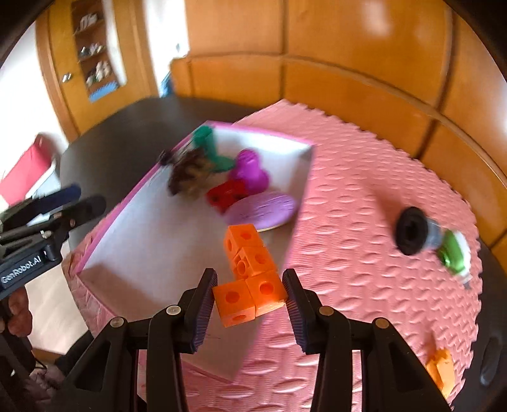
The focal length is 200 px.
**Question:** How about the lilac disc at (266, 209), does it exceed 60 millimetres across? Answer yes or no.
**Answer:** No.

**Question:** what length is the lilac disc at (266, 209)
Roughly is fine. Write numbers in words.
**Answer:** Seventy-four millimetres.

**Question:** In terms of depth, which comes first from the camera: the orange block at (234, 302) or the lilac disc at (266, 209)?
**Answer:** The orange block.

